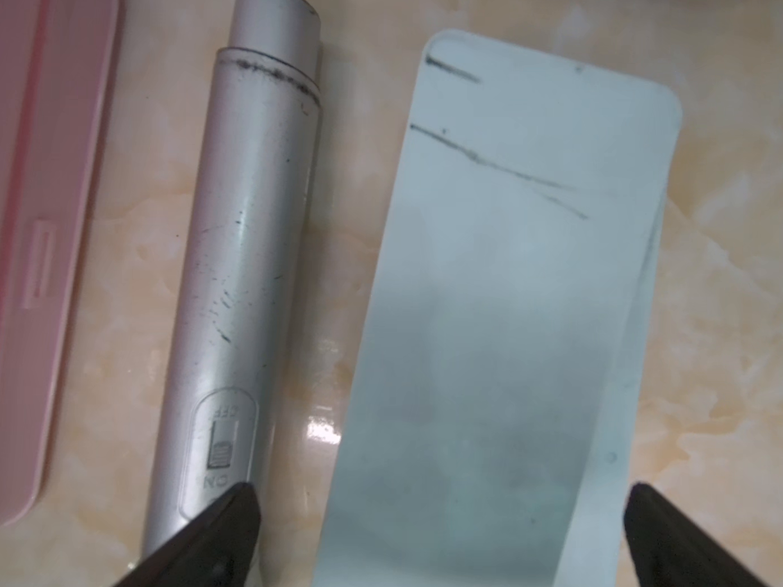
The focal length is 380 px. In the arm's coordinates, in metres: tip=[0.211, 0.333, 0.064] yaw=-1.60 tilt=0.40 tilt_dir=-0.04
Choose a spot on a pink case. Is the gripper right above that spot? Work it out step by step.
Pink case: at (15, 37)
Going straight down, the gripper lands at: (445, 502)
Error right in the picture: about -0.115 m
Error up in the picture: about 0.113 m
Picture right, in the arm's axes = (cos(yaw), sin(yaw)) = (cos(-1.60), sin(-1.60)) = (-0.029, -1.000)
Picture up, in the arm's axes = (-sin(yaw), cos(yaw)) = (1.000, -0.029)
Move = error right * picture right + error up * picture up = -0.115 * (-0.029, -1.000) + 0.113 * (1.000, -0.029) = (0.116, 0.112) m
New position = tip + move = (0.211, 0.333) + (0.116, 0.112) = (0.327, 0.445) m
Distance to move = sqrt(0.116^2 + 0.112^2) = 0.161 m
Lined up (within 0.02 m)? 0.161 >= 0.02, so no
